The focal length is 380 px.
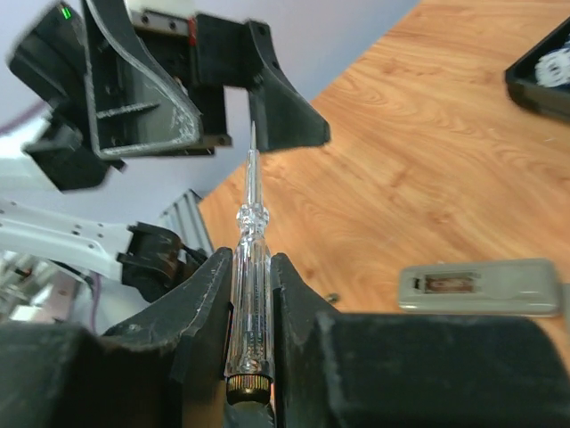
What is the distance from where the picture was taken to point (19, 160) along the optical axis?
1.127 feet

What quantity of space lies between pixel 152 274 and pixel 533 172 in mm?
448

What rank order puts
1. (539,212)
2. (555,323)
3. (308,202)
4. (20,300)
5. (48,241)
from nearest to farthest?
(555,323) < (539,212) < (48,241) < (308,202) < (20,300)

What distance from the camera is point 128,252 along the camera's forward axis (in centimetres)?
48.3

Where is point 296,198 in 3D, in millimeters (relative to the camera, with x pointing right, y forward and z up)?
(17, 602, 25)

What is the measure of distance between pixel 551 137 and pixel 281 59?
492 millimetres

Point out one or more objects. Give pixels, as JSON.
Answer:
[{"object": "clear screwdriver", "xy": [248, 285]}]

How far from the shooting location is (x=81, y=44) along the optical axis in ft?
0.897

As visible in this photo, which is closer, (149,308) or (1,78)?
(149,308)

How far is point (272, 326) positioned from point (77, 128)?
29.1 cm

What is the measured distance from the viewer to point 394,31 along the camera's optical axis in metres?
0.725

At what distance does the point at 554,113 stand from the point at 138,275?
0.507 metres

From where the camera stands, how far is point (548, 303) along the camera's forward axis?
31.0 cm

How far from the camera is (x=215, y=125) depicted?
0.289 m

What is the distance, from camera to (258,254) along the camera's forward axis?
0.136m

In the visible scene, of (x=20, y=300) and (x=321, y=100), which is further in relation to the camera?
(x=20, y=300)

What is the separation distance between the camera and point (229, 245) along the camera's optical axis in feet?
2.075

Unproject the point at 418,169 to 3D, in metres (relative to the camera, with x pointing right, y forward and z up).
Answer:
(0.168, 0.493, 0.056)
